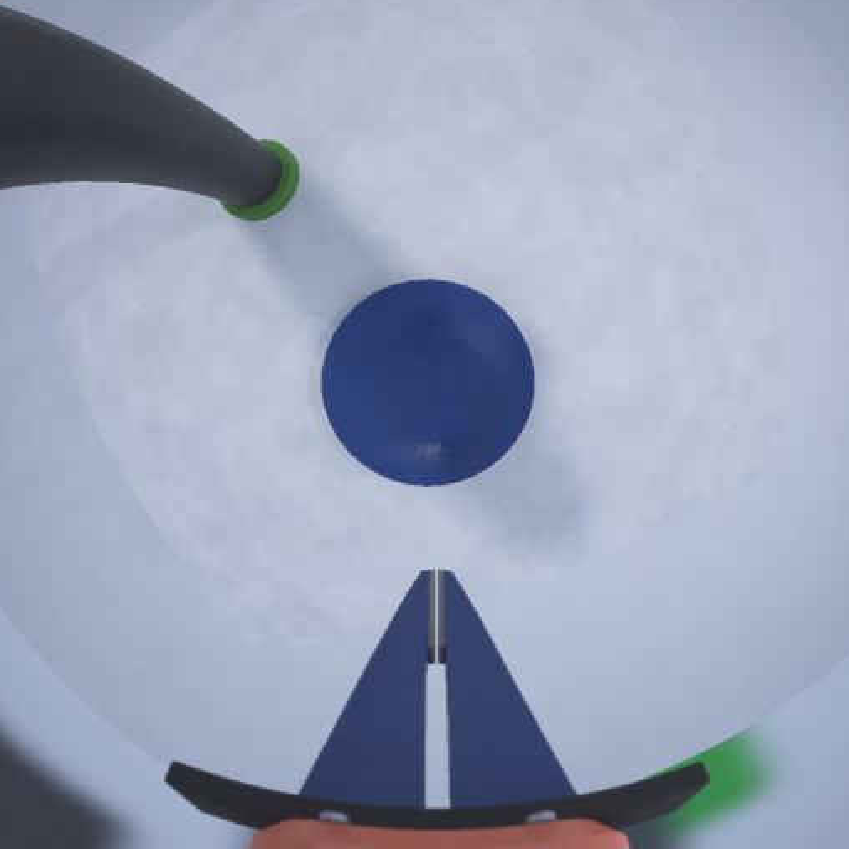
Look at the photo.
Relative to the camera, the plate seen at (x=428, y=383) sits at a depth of 41 cm.
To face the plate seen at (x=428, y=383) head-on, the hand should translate 1 cm left and 1 cm up.
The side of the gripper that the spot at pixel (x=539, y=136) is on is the right.
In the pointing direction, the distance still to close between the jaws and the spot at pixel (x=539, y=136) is 30 cm.
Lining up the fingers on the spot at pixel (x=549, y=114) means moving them 12 cm right and 31 cm up.
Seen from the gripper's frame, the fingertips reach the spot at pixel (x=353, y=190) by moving 9 cm left, 21 cm up and 30 cm forward.
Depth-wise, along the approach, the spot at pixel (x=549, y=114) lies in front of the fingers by 29 cm.
